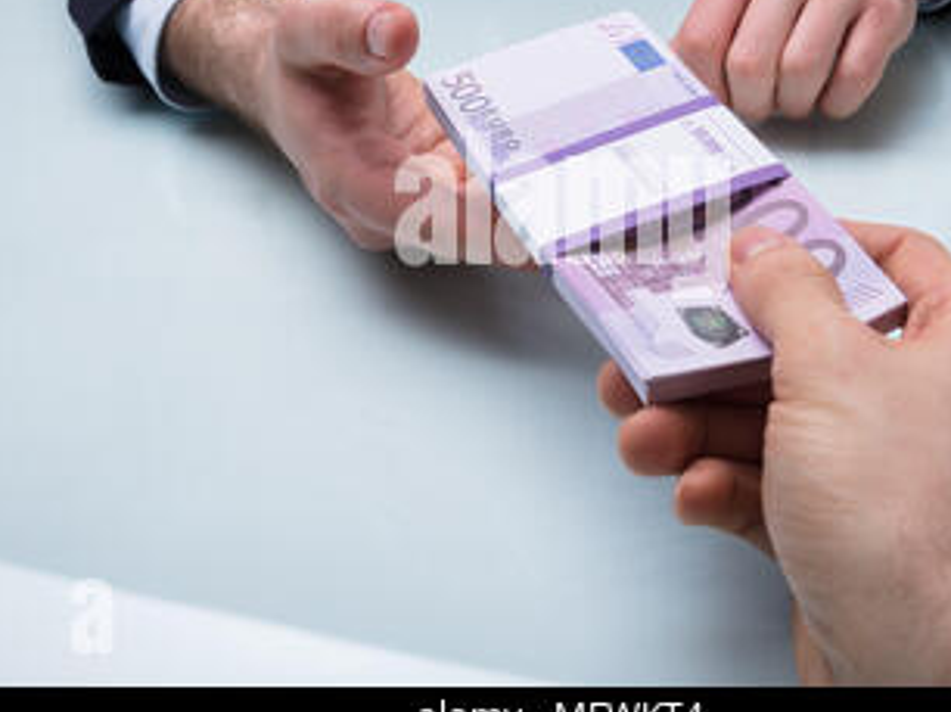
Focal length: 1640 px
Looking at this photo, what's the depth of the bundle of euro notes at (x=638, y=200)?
465 millimeters.
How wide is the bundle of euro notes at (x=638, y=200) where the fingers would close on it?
69 millimeters.
